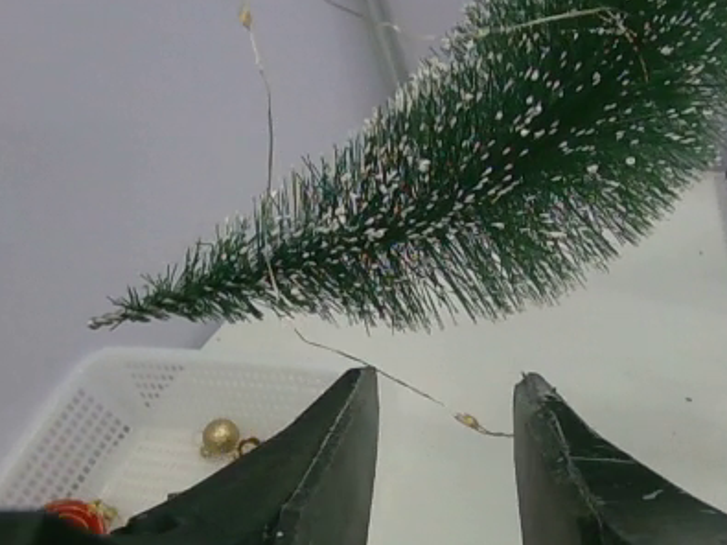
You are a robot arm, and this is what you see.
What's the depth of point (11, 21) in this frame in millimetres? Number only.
707
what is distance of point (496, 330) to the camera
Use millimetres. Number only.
806
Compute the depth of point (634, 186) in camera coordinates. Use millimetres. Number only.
207
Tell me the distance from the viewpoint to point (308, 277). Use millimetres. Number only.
181
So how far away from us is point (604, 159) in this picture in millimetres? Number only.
200
